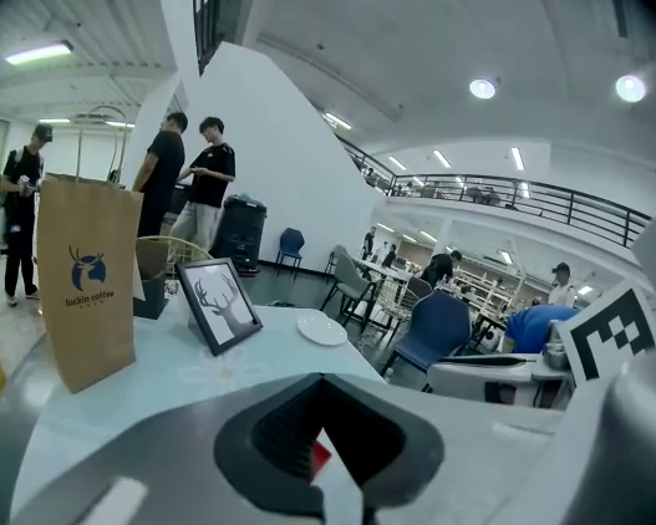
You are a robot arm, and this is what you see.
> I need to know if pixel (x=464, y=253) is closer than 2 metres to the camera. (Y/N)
N.
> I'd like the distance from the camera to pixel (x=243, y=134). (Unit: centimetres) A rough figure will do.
About 242 centimetres.
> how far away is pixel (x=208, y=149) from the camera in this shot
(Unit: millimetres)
About 1598 millimetres.
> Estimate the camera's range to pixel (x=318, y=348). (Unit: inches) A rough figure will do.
About 17 inches.
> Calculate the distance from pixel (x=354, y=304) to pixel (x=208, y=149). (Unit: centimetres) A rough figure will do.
About 219 centimetres.
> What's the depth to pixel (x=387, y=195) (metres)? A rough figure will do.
About 5.22 metres.
